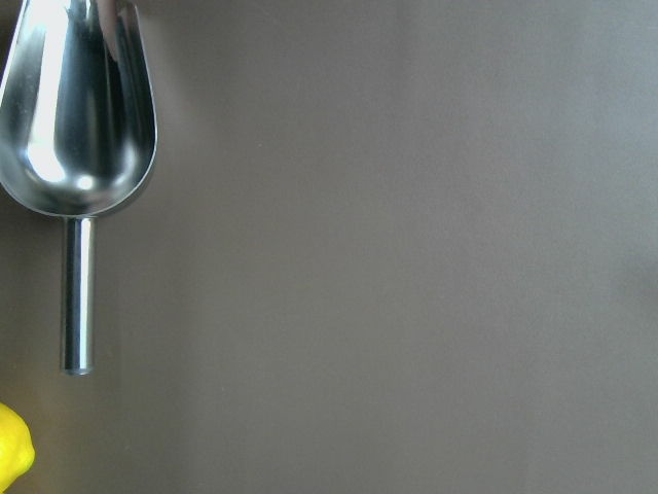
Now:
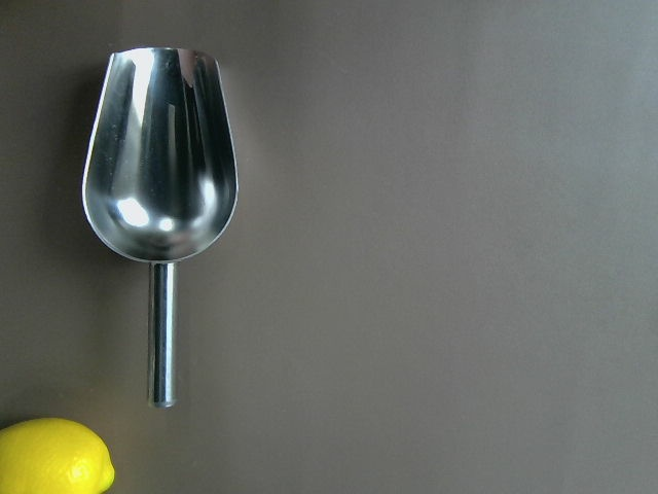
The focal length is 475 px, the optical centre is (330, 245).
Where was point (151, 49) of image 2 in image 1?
out of view
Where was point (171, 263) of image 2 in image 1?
[85, 219]
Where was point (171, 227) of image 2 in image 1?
[90, 186]
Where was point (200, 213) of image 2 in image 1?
[122, 171]
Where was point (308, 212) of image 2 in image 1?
[243, 172]
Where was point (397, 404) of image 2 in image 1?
[344, 380]
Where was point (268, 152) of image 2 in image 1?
[198, 109]
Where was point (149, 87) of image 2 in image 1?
[67, 39]
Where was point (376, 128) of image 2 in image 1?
[312, 83]
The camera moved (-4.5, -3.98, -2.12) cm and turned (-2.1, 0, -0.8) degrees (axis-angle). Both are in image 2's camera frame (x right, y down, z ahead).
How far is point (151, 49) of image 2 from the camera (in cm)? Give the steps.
Same point in image 1: out of view, so can't triangulate
Depth ≈ 32.3 cm
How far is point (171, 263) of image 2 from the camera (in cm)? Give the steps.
Same point in image 1: (85, 219)
Lens distortion: small
Corrected for the turn = (85, 219) rotated by (2.1, 0, 0.8) degrees = (85, 198)
Shift in x = 85 − 171 = -86 px
Pixels from centre = 85 − 330 = -245 px
Depth = (focal length × move right − pixels from centre × move ahead) ÷ shift = (475 × (-4.5) − (-245) × (-2.12)) ÷ (-86) = (-2137.5 − 519.4) ÷ (-86) = -2656.9 ÷ (-86) = 30.9 cm
